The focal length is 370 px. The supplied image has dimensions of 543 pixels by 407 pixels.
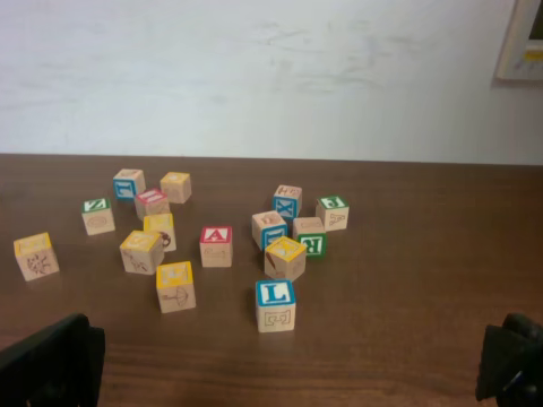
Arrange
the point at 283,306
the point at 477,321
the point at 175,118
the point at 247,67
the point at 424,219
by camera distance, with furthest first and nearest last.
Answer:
1. the point at 175,118
2. the point at 247,67
3. the point at 424,219
4. the point at 477,321
5. the point at 283,306

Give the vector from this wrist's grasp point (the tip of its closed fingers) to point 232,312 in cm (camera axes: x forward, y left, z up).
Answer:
(23.1, 3.5, -6.2)

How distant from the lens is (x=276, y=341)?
0.299 metres

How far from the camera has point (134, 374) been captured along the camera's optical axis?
0.890 ft

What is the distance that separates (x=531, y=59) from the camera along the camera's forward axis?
550 millimetres

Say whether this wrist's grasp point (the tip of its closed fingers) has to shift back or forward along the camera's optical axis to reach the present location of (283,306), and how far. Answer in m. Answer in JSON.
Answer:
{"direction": "forward", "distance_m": 0.200}

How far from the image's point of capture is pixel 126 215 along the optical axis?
0.470 m

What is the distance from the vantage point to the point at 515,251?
0.411 metres

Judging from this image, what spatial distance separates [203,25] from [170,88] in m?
0.110

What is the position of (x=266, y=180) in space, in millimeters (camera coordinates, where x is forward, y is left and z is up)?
(561, 8, 35)

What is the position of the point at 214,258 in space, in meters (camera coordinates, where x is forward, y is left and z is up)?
(0.377, 0.058, -0.056)

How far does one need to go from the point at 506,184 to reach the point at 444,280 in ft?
0.949

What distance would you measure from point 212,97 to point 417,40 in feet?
1.070

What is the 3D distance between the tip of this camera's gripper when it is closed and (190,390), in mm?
201

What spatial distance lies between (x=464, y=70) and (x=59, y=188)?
634 mm

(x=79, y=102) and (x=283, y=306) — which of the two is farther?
(x=79, y=102)

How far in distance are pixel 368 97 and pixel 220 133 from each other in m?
0.249

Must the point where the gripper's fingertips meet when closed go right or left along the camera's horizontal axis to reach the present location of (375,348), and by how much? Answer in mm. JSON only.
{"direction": "right", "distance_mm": 83}

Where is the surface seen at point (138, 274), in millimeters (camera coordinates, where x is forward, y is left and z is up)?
(370, 134, -71)

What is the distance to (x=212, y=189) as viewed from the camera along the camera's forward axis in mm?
533

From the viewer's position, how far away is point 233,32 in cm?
54.4

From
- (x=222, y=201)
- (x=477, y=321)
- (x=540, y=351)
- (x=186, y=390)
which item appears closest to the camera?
(x=540, y=351)

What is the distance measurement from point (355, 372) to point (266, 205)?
0.262m

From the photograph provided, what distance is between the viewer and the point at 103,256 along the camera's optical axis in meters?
0.395

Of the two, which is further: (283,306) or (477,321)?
(477,321)

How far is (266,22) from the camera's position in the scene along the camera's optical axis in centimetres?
53.6

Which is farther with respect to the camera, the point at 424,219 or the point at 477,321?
the point at 424,219
